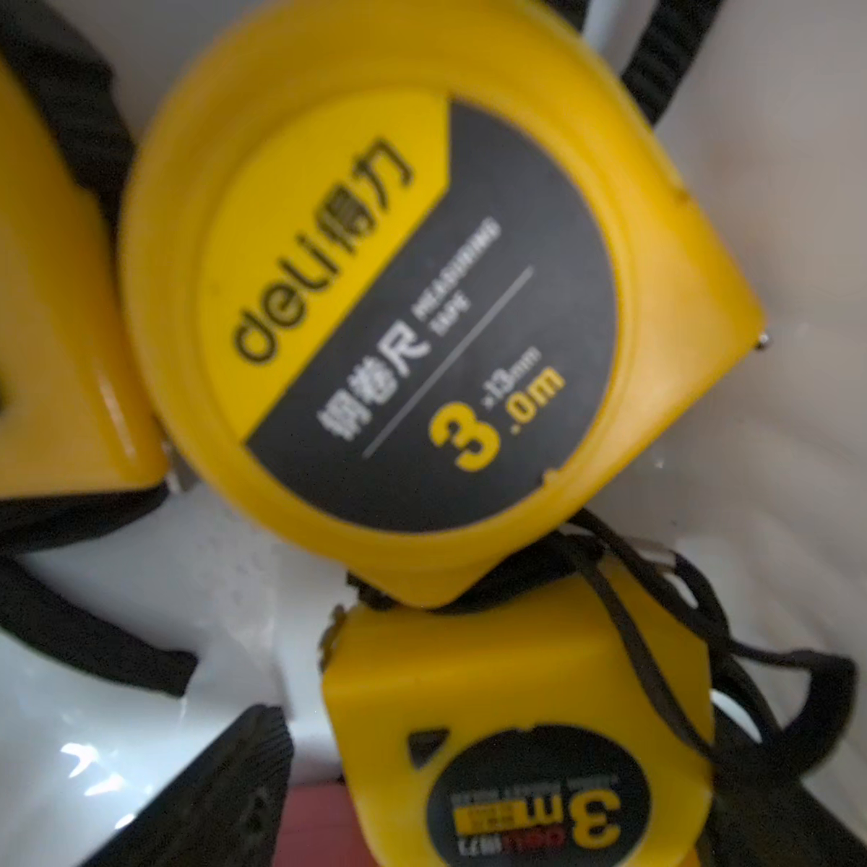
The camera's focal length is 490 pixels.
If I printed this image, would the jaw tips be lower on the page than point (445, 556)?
yes
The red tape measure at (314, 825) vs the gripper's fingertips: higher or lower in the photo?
lower
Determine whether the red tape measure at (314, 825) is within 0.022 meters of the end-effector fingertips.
no
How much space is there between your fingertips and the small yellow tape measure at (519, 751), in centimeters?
2.7
